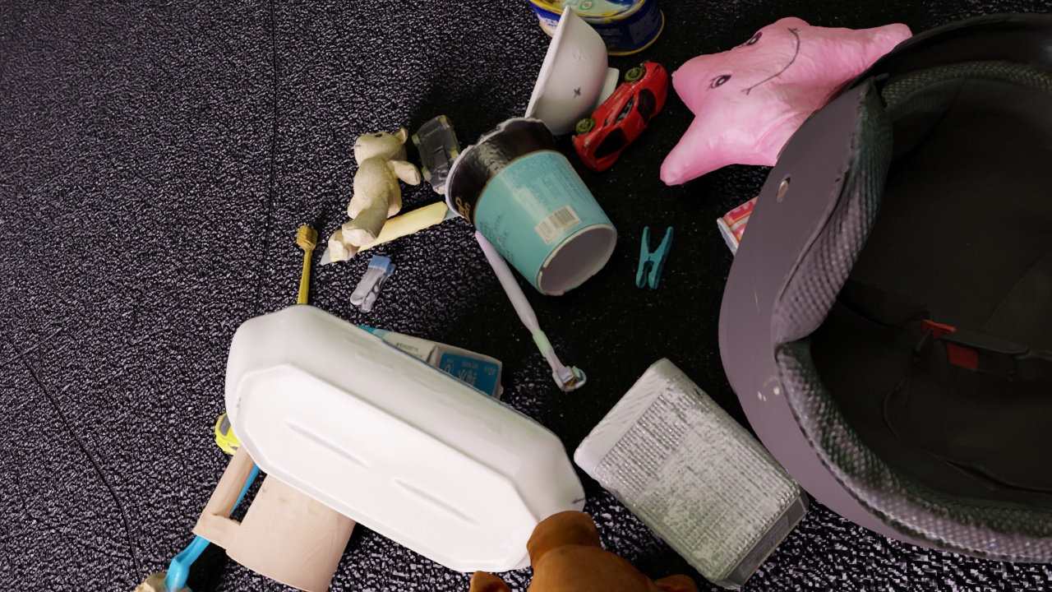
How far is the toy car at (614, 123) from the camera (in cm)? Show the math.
Endpoints: (664, 68), (580, 159)
True span ≈ 10.7 cm
Apparent span = √((664 − 580)² + (159 − 68)²) = 124 px
Focal length ≈ 750 px
Distance from the camera = focal length × true span ÷ apparent span = 750 × 10.7 ÷ 124 = 64.7 cm
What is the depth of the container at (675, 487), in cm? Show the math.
Endpoints: (613, 407), (774, 551)
True span ≈ 13.7 cm
Apparent span = √((774 − 613)² + (551 − 407)²) = 216 px
Distance from the camera = focal length × true span ÷ apparent span = 750 × 13.7 ÷ 216 = 47.6 cm
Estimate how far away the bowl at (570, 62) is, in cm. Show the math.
Endpoints: (593, 28), (555, 135)
True span ≈ 10.2 cm
Apparent span = √((593 − 555)² + (135 − 28)²) = 114 px
Distance from the camera = focal length × true span ÷ apparent span = 750 × 10.2 ÷ 114 = 67.1 cm
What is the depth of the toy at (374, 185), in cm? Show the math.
Endpoints: (381, 131), (348, 260)
True span ≈ 12.9 cm
Apparent span = √((381 − 348)² + (260 − 131)²) = 133 px
Distance from the camera = focal length × true span ÷ apparent span = 750 × 12.9 ÷ 133 = 72.7 cm
